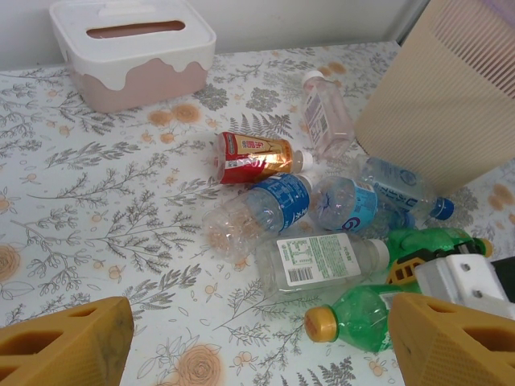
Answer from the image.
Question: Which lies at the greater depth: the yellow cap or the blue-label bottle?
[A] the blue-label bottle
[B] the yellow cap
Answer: [A]

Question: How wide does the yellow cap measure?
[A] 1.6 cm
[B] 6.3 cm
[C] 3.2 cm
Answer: [C]

